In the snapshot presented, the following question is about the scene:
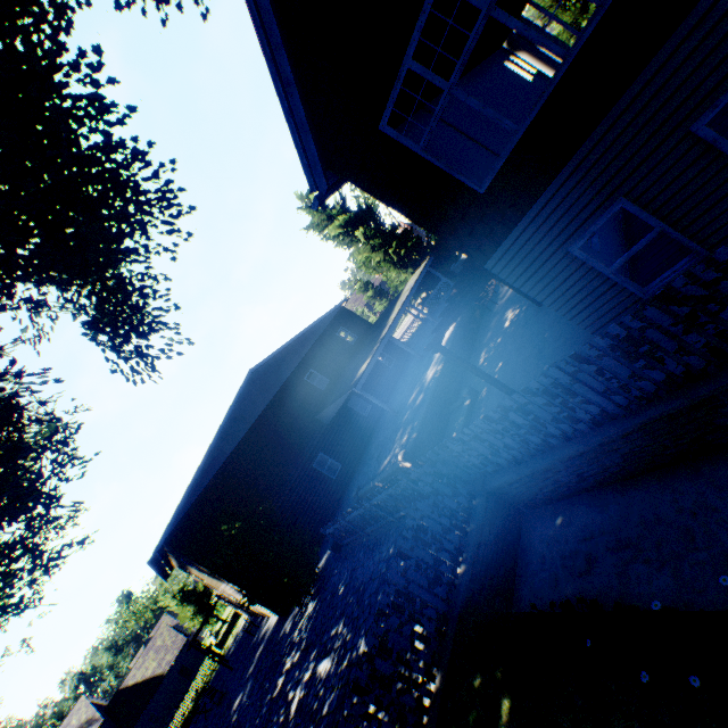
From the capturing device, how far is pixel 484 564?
22.0 feet

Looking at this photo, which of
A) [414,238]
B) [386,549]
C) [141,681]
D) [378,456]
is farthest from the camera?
[141,681]

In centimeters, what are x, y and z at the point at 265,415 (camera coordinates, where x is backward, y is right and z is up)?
(-2277, -615, -324)

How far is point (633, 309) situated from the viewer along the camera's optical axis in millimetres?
6477

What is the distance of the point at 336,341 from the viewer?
1101 inches

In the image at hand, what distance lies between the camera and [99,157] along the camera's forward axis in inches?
366

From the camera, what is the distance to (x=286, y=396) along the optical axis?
23984 mm

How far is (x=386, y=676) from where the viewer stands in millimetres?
6984

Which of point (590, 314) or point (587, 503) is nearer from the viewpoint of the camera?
point (587, 503)

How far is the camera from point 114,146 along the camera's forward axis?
1065cm

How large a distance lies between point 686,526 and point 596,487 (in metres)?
1.58

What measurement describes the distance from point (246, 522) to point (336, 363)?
44.3 feet

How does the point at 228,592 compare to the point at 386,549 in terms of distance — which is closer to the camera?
the point at 386,549

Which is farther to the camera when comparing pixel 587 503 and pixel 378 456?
pixel 378 456

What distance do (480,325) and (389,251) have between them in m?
13.2

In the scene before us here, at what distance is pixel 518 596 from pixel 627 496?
2629mm

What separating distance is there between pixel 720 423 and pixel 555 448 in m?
2.11

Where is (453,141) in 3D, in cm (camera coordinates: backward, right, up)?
(-949, 233, 580)

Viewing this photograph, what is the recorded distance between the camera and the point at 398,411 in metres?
21.1

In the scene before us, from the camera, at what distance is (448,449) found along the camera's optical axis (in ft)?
24.3

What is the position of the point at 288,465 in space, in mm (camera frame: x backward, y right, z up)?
(-21594, -4487, -6040)

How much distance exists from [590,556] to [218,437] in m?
19.5

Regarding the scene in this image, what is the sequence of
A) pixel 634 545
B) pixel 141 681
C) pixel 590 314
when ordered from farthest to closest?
1. pixel 141 681
2. pixel 590 314
3. pixel 634 545
